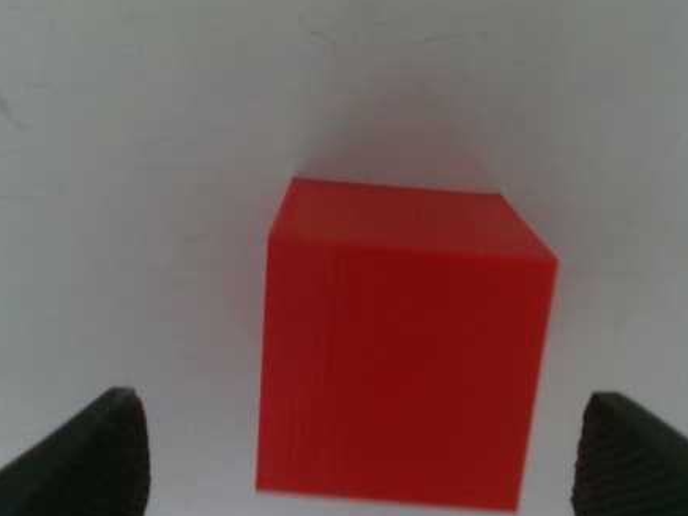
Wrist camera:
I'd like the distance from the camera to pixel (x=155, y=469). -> About 184 mm.
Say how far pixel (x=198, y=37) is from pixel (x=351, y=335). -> About 77 mm.
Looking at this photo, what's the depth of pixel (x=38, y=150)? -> About 160 mm.
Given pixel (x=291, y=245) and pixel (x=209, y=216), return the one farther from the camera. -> Pixel (x=209, y=216).
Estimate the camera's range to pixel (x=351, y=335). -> About 121 mm.
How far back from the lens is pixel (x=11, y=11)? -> About 153 mm.
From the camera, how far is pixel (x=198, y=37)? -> About 154 mm.
